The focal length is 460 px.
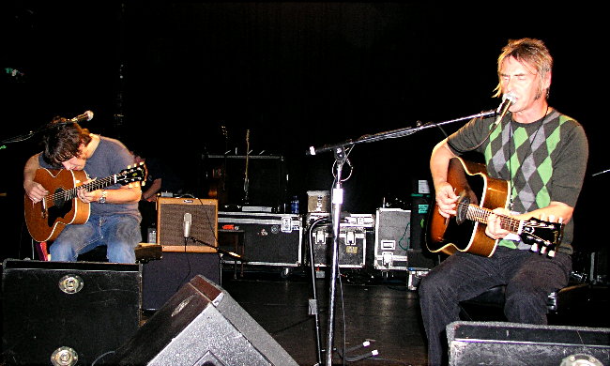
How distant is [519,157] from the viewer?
9.33ft

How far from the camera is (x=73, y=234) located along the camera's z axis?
4.02 meters

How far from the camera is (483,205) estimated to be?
2811 mm

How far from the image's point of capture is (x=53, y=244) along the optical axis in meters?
3.93

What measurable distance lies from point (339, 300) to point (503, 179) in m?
3.26

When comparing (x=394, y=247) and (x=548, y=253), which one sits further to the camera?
(x=394, y=247)

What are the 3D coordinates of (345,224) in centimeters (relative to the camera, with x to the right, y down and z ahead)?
(69, 71, 785)

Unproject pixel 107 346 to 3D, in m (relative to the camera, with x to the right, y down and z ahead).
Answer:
(-1.10, 0.91, 2.57)

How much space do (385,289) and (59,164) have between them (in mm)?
4824

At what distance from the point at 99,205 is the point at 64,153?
55 centimetres

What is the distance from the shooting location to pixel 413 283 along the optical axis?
7117 millimetres

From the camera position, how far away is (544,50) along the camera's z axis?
2.68 m

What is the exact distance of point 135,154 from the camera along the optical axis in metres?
7.64

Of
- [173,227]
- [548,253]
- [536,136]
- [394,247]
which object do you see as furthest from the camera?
[394,247]

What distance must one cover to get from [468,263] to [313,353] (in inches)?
60.2

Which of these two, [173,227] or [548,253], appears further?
[173,227]

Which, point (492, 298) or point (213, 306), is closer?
point (213, 306)

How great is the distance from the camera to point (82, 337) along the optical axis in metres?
2.56

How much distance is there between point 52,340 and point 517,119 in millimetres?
3006

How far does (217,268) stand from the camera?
5574 mm

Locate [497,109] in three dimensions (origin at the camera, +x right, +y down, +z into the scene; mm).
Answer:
(968, -370, 2326)

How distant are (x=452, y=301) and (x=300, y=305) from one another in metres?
3.11

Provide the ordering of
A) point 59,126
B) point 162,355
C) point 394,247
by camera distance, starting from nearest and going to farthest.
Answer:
point 162,355 → point 59,126 → point 394,247
